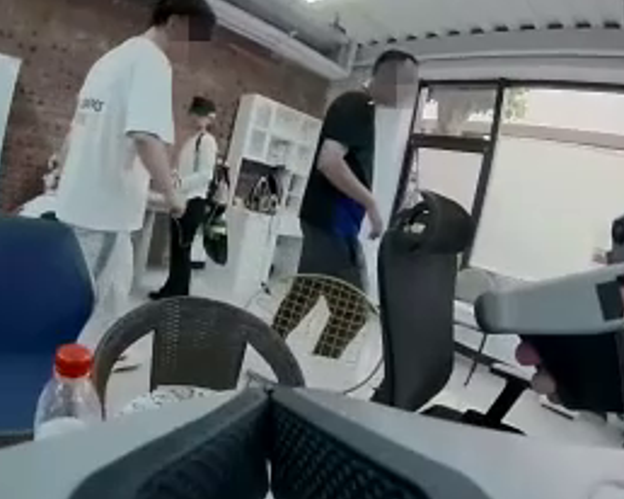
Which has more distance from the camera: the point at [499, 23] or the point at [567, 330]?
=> The point at [499, 23].
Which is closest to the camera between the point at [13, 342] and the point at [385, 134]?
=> The point at [13, 342].
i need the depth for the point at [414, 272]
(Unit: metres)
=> 1.01 meters.
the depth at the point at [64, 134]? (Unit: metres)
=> 2.59 meters.
